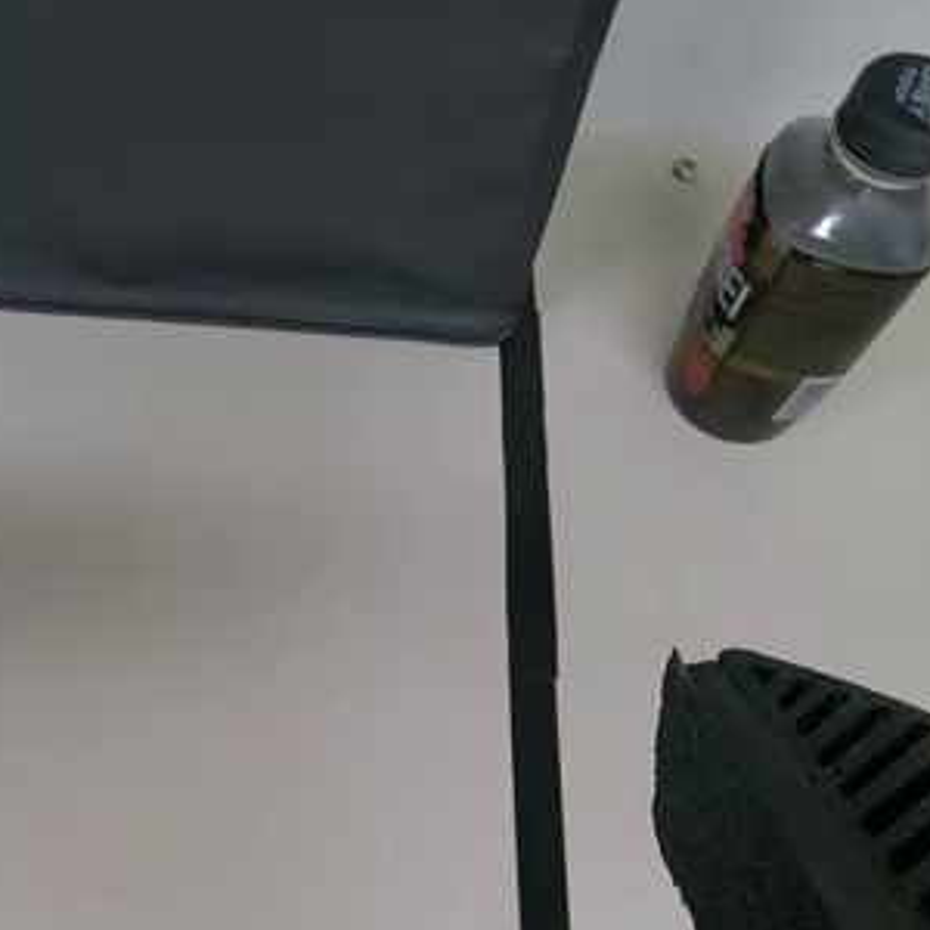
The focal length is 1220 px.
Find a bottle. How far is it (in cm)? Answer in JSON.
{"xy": [832, 240], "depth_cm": 42.6}
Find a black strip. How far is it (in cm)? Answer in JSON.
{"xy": [522, 367], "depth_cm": 54.0}
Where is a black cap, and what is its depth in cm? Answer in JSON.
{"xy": [906, 110], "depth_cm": 39.6}
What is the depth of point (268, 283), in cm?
52.4
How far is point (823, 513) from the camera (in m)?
0.516
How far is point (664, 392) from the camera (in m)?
0.538
